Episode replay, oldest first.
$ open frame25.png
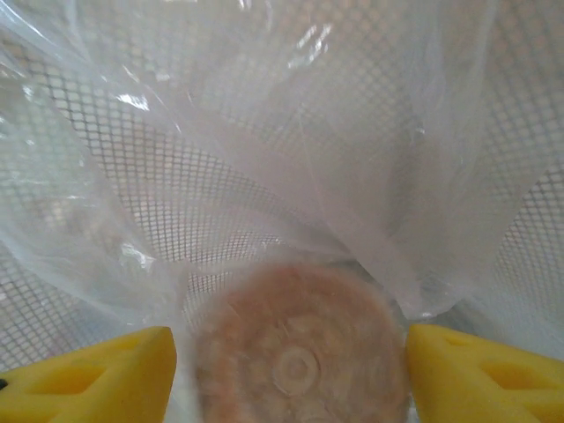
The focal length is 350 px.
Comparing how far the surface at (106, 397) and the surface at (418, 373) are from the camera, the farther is the surface at (418, 373).
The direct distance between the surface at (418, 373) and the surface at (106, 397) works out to 7 cm.
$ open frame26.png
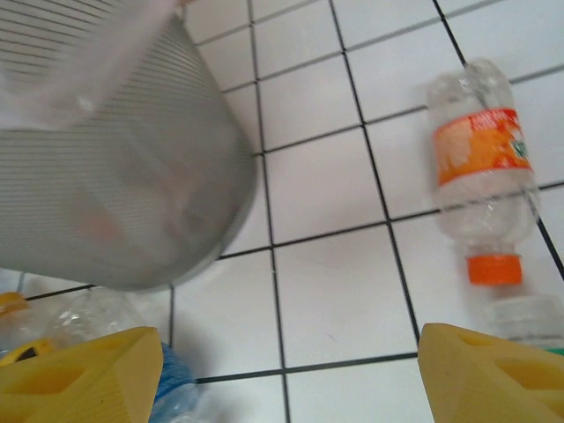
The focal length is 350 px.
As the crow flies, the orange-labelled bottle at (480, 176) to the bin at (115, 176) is 22 cm.
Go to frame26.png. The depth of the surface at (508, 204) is 23 cm.
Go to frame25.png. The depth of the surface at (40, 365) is 7 cm.
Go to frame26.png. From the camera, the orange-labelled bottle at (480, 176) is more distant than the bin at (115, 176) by 4 cm.
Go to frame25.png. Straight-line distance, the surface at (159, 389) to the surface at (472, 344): 7 cm.
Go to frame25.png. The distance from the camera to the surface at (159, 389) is 8 cm.
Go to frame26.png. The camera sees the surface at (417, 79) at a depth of 32 cm.
